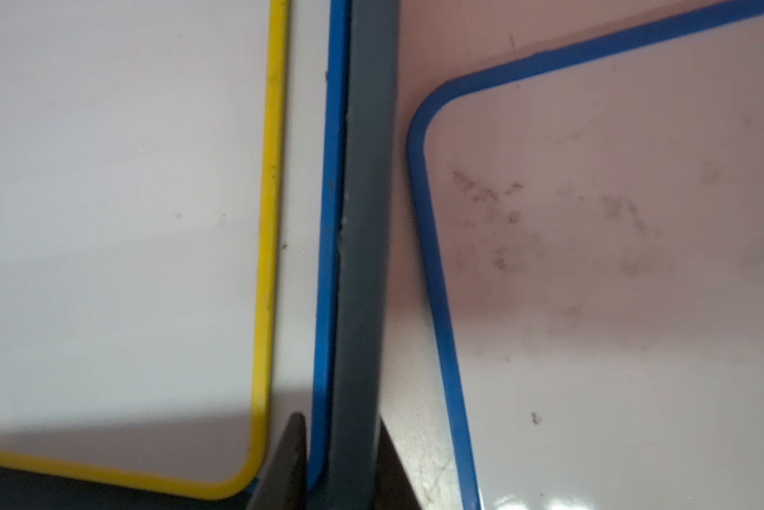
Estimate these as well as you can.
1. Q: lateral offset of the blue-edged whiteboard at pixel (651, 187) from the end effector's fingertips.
9.6 centimetres right
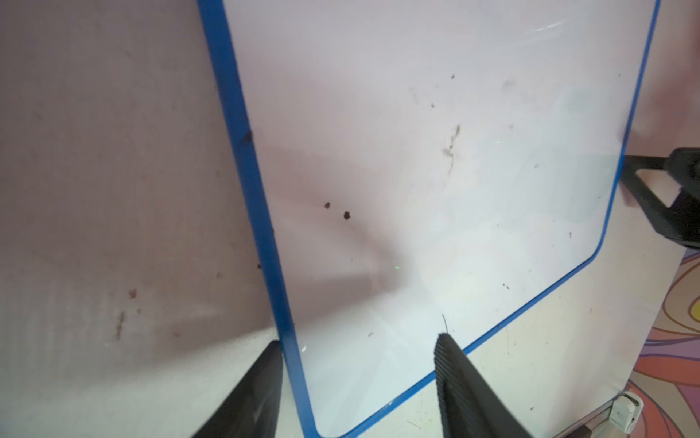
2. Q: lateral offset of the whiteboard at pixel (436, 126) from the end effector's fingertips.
3.9 centimetres right
